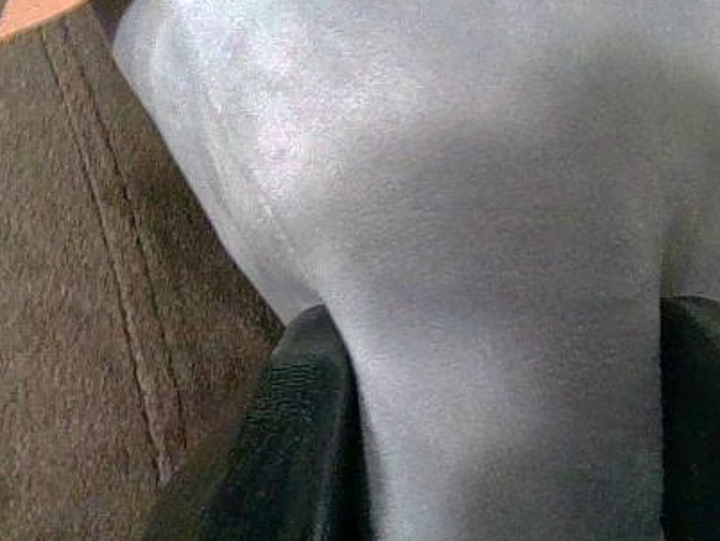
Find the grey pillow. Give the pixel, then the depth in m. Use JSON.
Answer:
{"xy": [552, 122], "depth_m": 0.077}

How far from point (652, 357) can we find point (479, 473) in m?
0.023

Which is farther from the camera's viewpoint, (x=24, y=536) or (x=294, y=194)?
(x=24, y=536)

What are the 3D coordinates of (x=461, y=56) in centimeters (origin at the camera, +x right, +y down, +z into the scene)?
(1.1, -2.3, 7.9)

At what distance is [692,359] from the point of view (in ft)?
0.247

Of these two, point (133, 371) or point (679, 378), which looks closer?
point (679, 378)

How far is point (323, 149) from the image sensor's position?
3.18 inches

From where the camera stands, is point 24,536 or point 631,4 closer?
point 631,4

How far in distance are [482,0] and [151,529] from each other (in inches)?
2.52

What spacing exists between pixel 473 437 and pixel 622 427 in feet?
0.054

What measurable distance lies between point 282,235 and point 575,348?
0.116 ft

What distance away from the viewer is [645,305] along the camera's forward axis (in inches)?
3.04

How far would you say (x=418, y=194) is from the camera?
0.076 metres

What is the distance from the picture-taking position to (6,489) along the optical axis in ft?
0.416

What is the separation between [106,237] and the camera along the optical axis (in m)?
0.162

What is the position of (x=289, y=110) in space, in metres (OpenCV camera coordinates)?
(-0.008, -0.018, 0.083)

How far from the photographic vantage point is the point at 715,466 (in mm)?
69

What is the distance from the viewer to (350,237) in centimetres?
7.9
